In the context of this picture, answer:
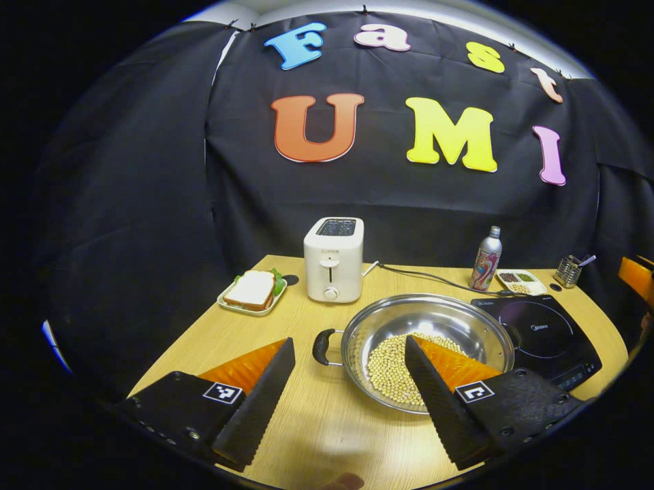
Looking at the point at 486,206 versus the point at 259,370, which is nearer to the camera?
the point at 259,370

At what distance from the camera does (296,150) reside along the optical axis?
630 mm

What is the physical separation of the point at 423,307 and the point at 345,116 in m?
0.645

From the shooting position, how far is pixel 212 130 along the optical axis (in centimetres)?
60.1

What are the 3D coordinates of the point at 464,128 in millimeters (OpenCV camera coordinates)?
(436, -447, 517)

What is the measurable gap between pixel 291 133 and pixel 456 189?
0.577 m

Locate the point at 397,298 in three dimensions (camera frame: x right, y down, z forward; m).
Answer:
(0.121, 0.106, 0.353)

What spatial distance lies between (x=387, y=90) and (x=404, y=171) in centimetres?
32.8

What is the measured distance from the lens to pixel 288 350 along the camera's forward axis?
0.129 meters

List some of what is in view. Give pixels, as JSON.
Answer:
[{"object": "worktop", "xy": [328, 435]}]

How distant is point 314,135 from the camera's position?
61.1 centimetres

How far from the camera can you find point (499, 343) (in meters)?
0.220

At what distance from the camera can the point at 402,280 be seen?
522 millimetres

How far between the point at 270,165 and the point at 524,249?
3.270 ft

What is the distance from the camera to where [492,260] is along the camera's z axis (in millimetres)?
404

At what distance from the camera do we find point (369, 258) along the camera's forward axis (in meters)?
0.745

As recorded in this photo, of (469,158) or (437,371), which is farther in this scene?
(469,158)

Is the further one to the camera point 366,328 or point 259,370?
point 366,328
